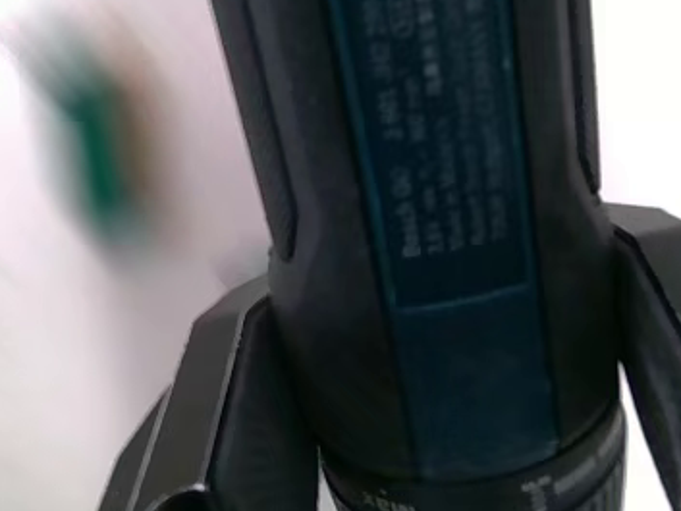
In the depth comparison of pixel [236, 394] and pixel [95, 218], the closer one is pixel [236, 394].
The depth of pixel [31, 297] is 20.4 cm.
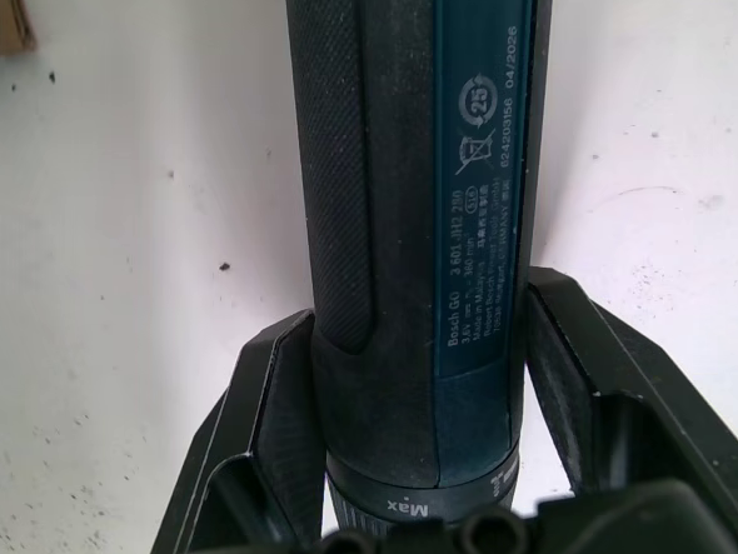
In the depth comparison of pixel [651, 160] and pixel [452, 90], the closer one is pixel [452, 90].
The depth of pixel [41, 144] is 9.0 cm.
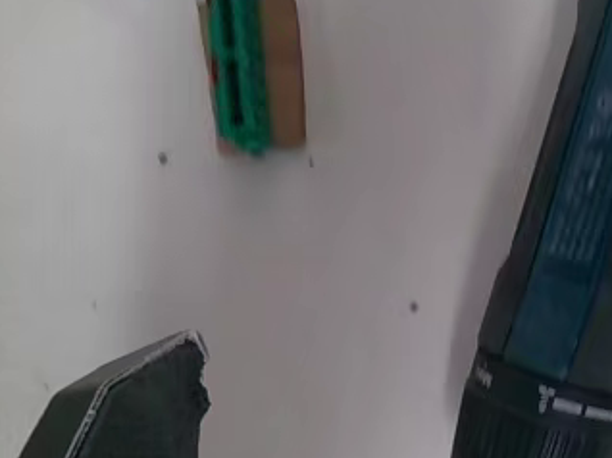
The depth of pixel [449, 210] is 18.7 cm.
